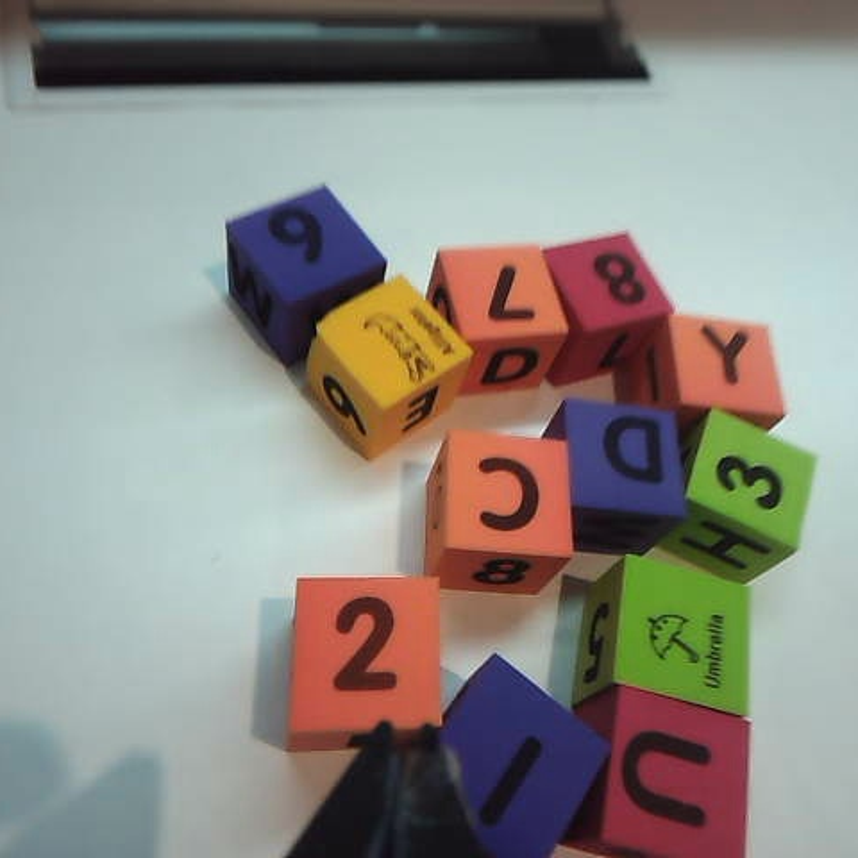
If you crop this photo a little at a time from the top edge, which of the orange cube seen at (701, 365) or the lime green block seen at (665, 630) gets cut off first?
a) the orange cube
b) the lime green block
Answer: a)
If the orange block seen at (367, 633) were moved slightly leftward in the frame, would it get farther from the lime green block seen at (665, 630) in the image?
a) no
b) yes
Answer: b)
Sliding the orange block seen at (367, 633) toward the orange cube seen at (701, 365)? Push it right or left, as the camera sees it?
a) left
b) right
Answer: b)
